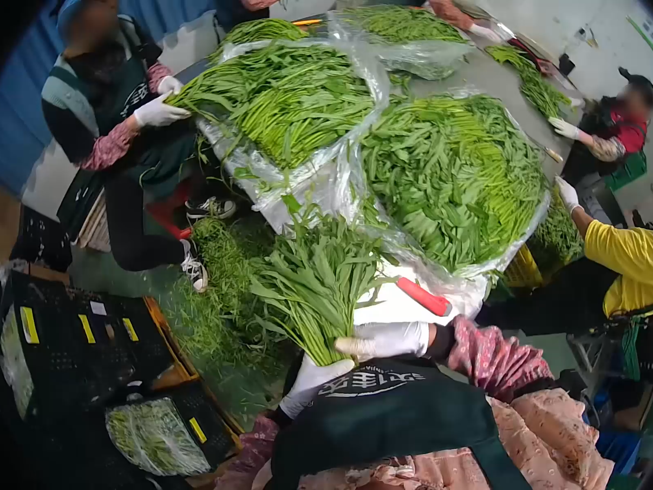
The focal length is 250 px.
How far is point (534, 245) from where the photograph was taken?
807 mm

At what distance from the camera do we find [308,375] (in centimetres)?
33.3

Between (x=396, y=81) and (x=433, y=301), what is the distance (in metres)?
0.673

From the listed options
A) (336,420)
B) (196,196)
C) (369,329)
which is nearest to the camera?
(336,420)

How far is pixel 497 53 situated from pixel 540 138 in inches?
21.11

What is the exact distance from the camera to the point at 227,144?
596 millimetres

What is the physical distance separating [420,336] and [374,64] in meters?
0.637

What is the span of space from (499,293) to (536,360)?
37.10 inches

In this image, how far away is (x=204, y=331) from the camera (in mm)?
1113

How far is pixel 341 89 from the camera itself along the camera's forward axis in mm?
539

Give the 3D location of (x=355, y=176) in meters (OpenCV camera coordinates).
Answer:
(0.063, -0.151, 0.534)

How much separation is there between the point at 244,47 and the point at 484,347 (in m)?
1.114

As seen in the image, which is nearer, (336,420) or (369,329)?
(336,420)

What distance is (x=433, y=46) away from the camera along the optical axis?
59.7cm

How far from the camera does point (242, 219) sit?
1.099m

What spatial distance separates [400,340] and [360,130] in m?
0.442

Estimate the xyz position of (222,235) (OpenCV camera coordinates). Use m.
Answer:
(-0.474, -0.045, 1.069)

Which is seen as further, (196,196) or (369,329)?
(196,196)

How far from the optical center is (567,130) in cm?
60.9

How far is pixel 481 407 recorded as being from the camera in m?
0.183

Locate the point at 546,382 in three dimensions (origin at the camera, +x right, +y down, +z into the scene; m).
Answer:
(0.289, 0.186, 0.197)

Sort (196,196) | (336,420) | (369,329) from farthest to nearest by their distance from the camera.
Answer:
(196,196), (369,329), (336,420)
